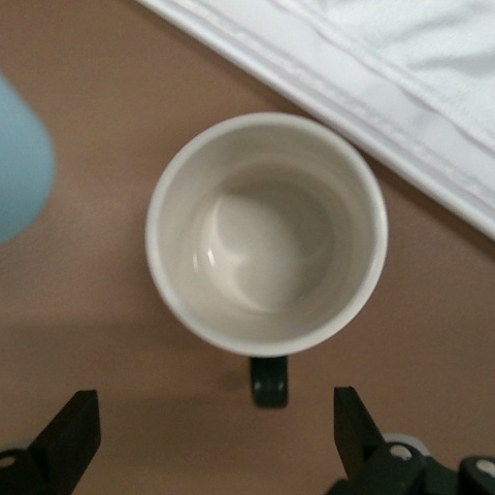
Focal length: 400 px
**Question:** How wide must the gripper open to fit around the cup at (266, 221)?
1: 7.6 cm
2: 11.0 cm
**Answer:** 2

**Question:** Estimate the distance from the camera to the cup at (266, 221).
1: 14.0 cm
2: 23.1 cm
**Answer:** 2

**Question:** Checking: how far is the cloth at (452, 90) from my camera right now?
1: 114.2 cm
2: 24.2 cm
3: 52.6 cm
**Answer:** 2

